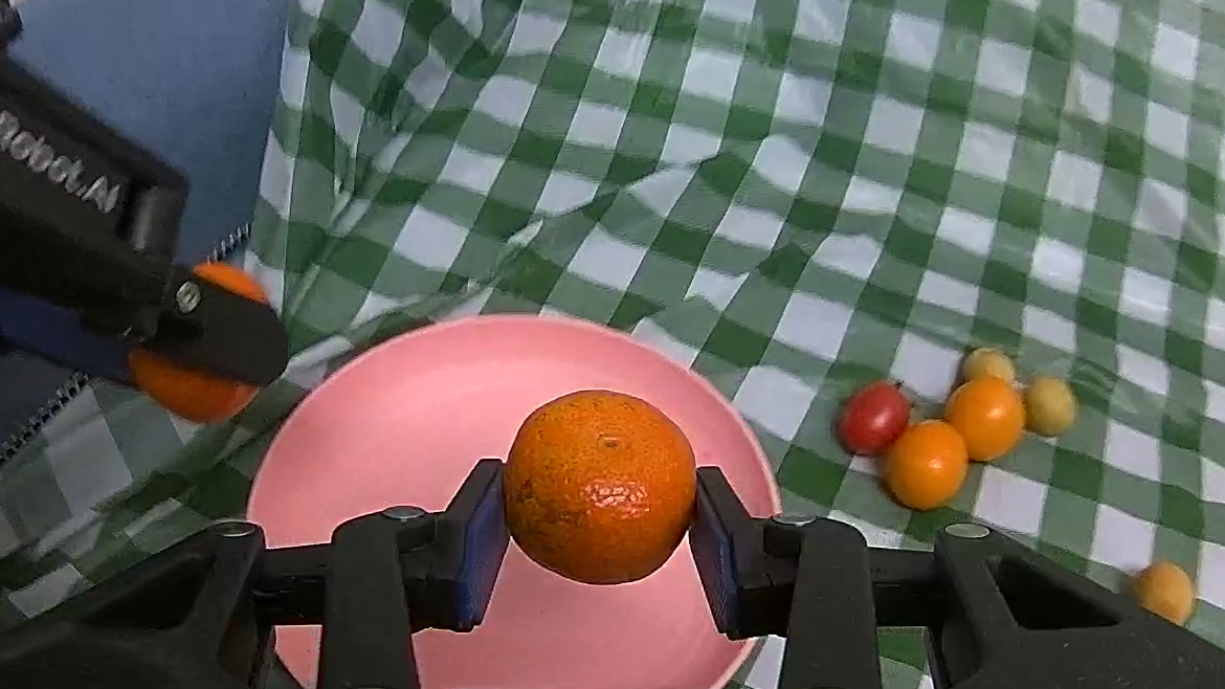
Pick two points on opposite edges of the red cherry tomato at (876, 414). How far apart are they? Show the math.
True span: about 3.6 cm
Edge pixels: (844, 447), (901, 390)
Span in the image = sqrt((901 - 844)^2 + (447 - 390)^2) = 81 px
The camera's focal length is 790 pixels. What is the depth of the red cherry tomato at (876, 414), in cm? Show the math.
Distance from the camera = focal length * true span / span in the image = 790 * 3.6 / 81 = 35.1 cm
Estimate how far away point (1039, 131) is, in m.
0.428
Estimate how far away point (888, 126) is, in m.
0.468
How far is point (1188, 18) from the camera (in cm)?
38.7
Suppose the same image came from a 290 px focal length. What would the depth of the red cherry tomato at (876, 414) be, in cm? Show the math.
Distance from the camera = focal length * true span / span in the image = 290 * 3.6 / 81 = 12.9 cm
